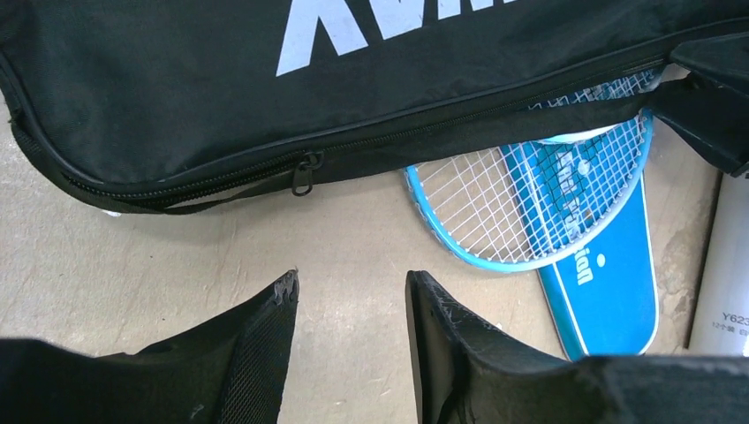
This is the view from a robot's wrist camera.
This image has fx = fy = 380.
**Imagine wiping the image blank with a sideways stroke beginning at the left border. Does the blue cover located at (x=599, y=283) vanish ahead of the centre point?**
no

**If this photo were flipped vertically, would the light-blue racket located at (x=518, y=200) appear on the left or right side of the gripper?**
right

